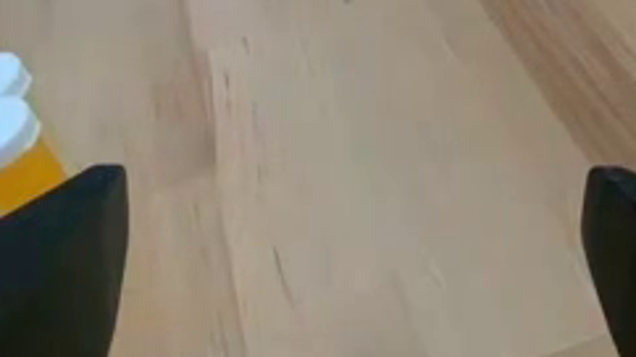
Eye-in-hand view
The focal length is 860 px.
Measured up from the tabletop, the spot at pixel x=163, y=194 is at 0mm.
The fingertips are 116mm off the tabletop.
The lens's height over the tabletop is 197mm.
